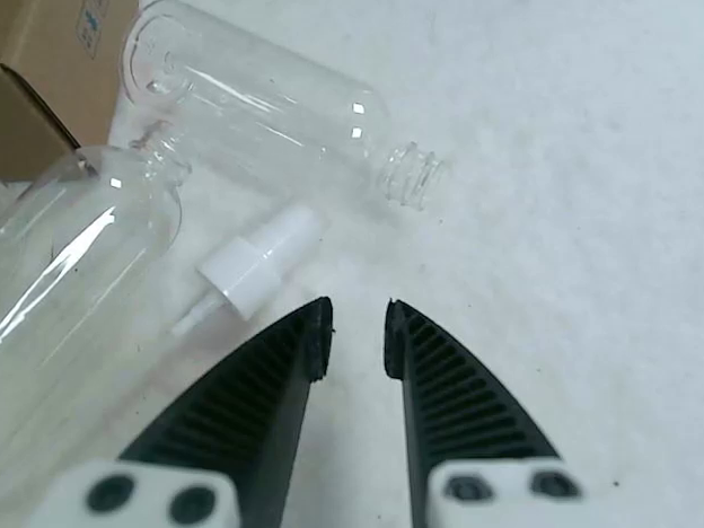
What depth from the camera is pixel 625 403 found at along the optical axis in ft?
0.50

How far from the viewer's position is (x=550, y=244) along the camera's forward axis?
17.7 centimetres

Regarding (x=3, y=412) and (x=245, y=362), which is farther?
(x=3, y=412)

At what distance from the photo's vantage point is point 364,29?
229mm

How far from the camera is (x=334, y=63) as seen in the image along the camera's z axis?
0.724 ft

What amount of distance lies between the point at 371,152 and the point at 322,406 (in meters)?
0.10

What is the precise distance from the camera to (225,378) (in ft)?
0.34

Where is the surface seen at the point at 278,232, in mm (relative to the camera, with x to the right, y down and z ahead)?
(-24, -10, 168)

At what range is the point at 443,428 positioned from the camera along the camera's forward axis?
9.3 centimetres

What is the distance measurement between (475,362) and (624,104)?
15.1 centimetres

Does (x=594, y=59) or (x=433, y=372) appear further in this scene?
(x=594, y=59)

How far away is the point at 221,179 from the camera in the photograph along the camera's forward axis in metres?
0.20

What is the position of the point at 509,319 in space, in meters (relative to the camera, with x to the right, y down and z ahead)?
(0.052, 0.018, 0.166)

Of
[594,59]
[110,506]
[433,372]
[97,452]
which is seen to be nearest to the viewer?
[110,506]

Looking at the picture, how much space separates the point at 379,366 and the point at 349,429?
21mm

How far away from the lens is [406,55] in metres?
0.22

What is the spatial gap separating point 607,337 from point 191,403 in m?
0.13

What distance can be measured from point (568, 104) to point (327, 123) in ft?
0.32

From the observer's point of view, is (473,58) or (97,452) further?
(473,58)

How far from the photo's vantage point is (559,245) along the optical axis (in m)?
0.18

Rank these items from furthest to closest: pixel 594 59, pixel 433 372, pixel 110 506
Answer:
pixel 594 59
pixel 433 372
pixel 110 506

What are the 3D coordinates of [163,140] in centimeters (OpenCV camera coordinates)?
(-7.5, -4.9, 20.4)

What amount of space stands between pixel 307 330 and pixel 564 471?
2.57 inches
